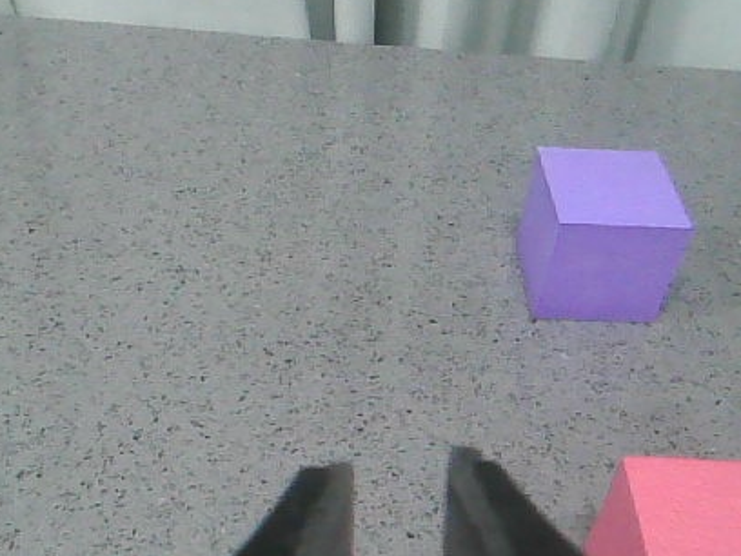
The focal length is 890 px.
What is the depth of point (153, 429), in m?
0.365
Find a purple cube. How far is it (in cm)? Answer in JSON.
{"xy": [605, 228], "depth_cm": 39.6}
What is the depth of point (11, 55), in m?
0.569
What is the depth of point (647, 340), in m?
0.429
